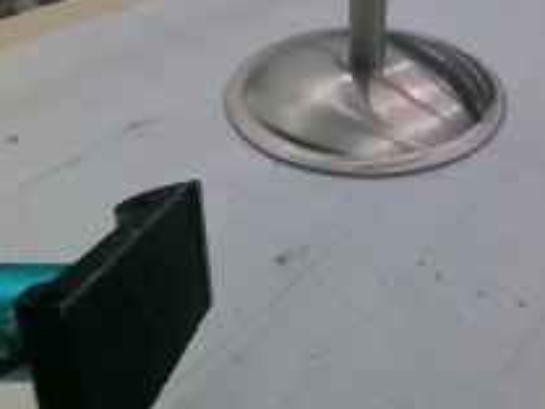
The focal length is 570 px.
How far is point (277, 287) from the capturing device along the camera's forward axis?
20.3cm

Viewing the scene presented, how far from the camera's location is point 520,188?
0.760 feet

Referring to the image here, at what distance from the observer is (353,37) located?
28.2 cm

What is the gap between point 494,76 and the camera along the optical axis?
30.1 cm

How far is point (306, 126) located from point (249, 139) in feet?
0.091

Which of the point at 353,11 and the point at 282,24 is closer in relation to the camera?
the point at 353,11

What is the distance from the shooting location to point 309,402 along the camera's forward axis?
168 millimetres

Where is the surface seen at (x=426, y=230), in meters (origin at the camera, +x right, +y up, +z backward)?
(0.061, -0.011, -0.218)

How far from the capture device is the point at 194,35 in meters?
0.366

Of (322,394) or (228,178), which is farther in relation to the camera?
(228,178)

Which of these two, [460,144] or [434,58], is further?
[434,58]

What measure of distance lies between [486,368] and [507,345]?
12mm

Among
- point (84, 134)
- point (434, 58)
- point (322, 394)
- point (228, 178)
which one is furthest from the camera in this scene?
point (434, 58)

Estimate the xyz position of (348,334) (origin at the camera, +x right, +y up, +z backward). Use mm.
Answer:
(25, -43, -185)

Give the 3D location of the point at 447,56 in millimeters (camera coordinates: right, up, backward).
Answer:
(103, 88, -317)

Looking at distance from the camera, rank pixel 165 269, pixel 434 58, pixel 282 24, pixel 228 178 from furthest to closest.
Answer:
pixel 282 24, pixel 434 58, pixel 228 178, pixel 165 269

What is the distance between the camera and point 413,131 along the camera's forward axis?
10.44 inches

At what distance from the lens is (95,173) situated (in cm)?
26.3

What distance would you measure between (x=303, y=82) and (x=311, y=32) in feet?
0.217

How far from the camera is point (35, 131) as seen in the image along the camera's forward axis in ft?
0.959

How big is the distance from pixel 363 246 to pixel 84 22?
269 millimetres

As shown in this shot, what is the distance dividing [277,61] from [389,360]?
0.659 feet

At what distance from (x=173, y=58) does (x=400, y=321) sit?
8.78 inches
